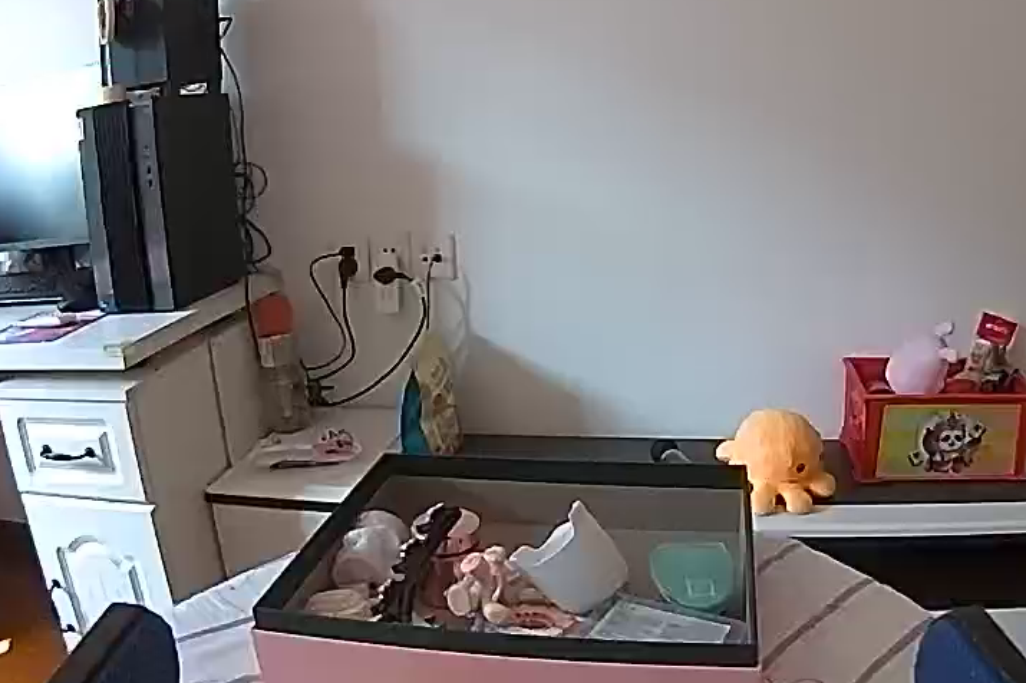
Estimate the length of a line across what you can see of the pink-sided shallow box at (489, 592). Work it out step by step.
True size ≈ 29.4 cm
Edges: (271, 586), (753, 601)
Size in the image = √((753 - 271)² + (601 - 586)²) = 482 px
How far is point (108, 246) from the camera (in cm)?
139.3
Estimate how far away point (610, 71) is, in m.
1.538
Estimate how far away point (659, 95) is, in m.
1.535
